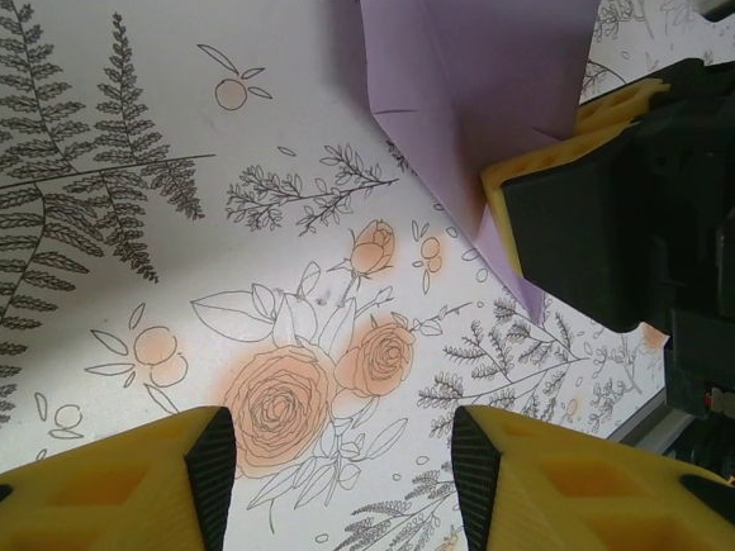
What is the remaining forward travel for the fingers to reach the plane at 482,57? Reply in plain English. -> The plane at 482,57: 3.9 inches.
To aim at the plane at 482,57, where should the TCP go, across and up or down? Reply in plain English. -> Just 1.8 inches right and 2.3 inches up.
